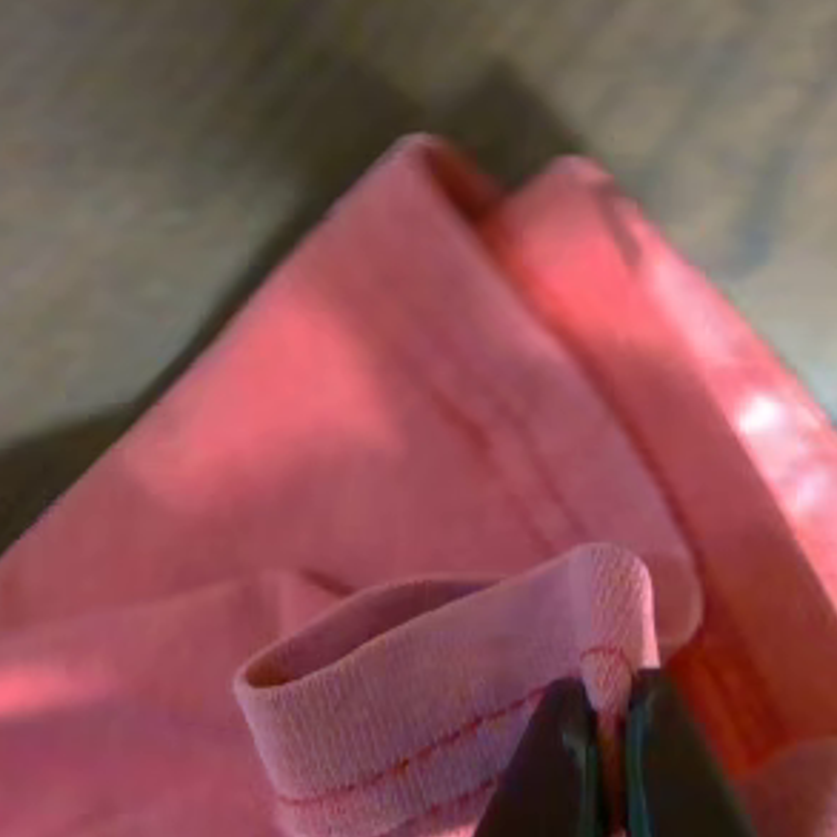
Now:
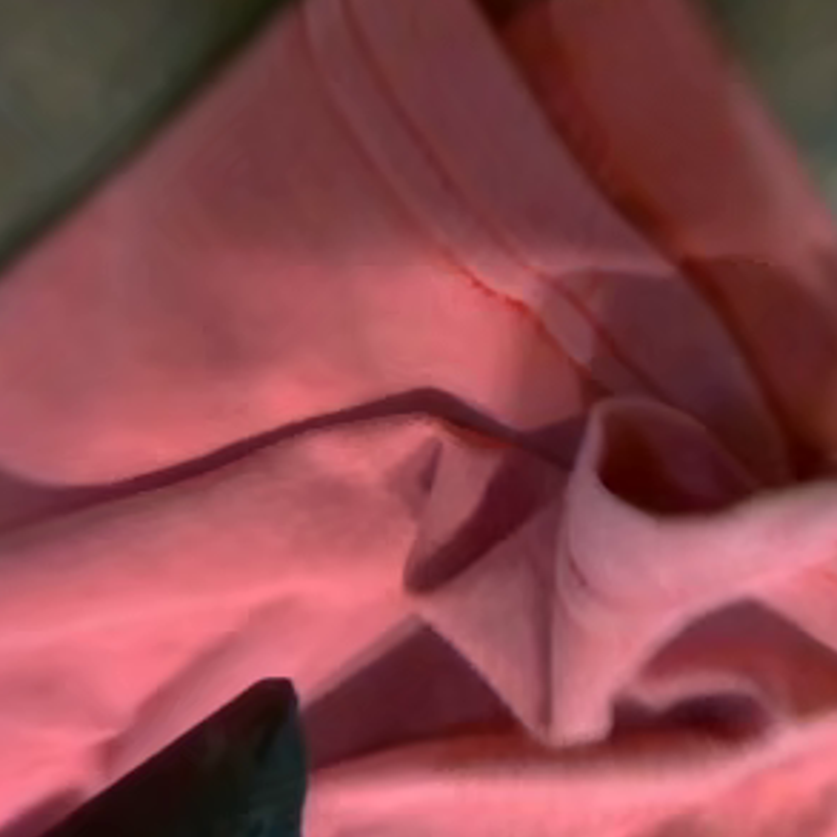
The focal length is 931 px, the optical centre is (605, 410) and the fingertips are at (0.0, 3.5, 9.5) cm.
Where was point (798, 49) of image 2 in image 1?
[699, 205]
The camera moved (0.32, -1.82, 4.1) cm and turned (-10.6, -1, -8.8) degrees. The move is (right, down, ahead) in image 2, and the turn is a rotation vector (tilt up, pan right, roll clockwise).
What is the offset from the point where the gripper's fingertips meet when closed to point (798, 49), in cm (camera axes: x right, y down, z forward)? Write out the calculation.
Match in image 1: (699, 205)
Lens distortion: small
Without the rotation = (699, 205) rotated by (10.6, 1, 8.8) degrees = (767, 34)
Parallax in x = 767 - 798 = -31 px
Pixels from centre = 767 - 605 = 162 px
Depth = (focal length * move right - pixels from centre * move ahead) / parallax = (931 * 0.32 - 162 * 4.1) / (-31) = (297.92 - 664.2) / (-31) = -366.28 / (-31) = 11.8 cm
Right of the camera = (x - centre x) * depth / focal length = (798 - 605) * 11.8 / 931 = 2.4 cm
Down from the camera = (y - centre y) * depth / focal length = (49 - 410) * 11.8 / 931 = -4.6 cm
From the fingertips = (right, down, depth) - fingertips = (2.4, -4.6, 11.8) - (0.0, 3.5, 9.5) = (2.4, -8.1, 2.3) cm
Between the fingers? no
